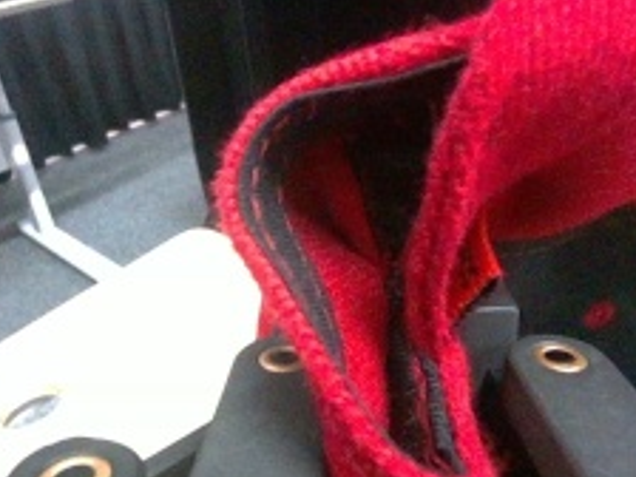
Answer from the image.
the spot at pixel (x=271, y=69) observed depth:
148.3 cm
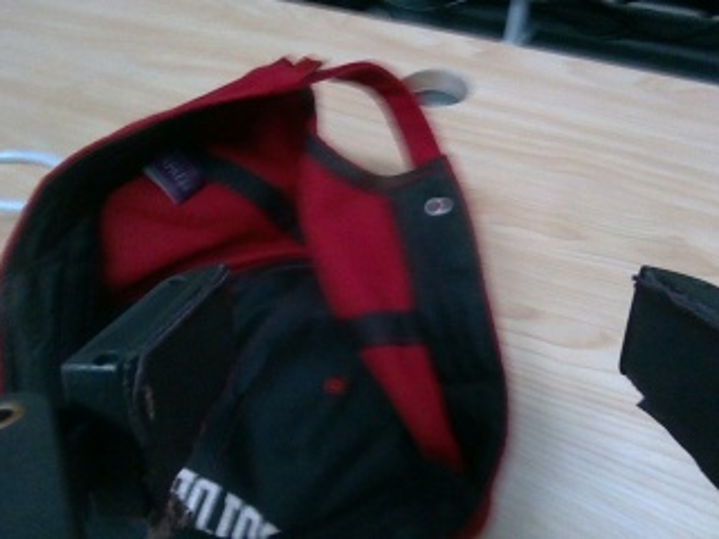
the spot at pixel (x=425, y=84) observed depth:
33.8 cm
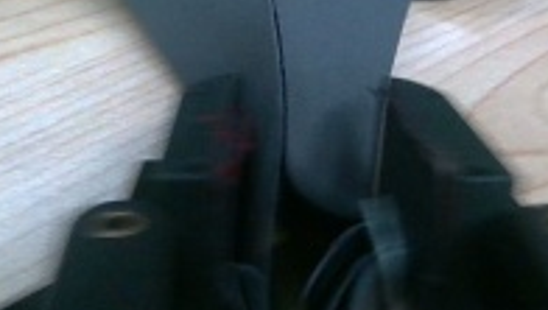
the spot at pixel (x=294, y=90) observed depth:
10.0 cm
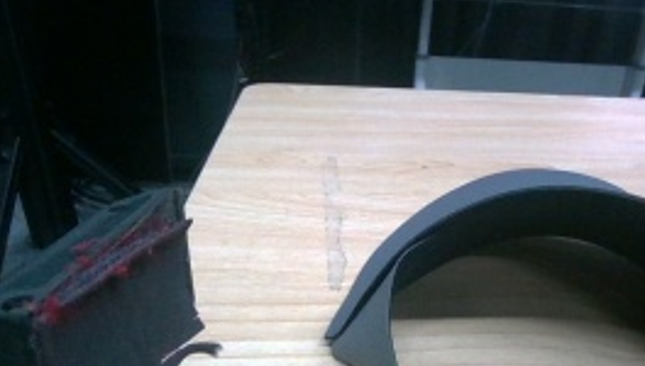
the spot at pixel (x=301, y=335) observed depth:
20.6 cm
